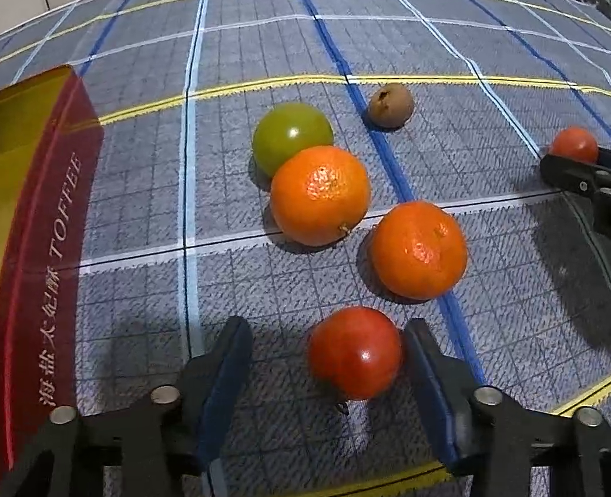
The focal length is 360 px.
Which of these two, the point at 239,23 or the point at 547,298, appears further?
the point at 239,23

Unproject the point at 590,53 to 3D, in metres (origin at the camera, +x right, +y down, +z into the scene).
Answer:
(0.347, -0.235, 0.288)

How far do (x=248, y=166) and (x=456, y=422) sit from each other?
0.490ft

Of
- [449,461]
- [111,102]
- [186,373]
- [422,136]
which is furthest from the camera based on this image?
[111,102]

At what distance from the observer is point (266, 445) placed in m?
0.114

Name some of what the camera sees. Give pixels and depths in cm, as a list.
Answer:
- cloth (254,39): 24.9 cm
- green fruit (292,137): 14.4 cm

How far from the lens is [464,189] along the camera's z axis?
6.72 inches

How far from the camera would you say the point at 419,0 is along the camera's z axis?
1.010 feet

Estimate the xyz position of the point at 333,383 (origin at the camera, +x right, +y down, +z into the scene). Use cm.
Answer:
(0.9, 4.2, 10.8)

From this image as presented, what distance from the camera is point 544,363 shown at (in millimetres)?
124

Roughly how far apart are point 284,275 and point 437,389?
0.270 ft

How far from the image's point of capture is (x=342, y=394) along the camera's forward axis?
0.109 meters

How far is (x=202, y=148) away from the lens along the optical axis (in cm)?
18.5

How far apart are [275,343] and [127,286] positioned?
70 millimetres

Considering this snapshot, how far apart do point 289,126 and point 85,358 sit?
13.2 centimetres

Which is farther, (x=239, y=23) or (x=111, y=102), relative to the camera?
(x=239, y=23)

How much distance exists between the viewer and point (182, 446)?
2.58 inches

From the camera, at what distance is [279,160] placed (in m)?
0.147
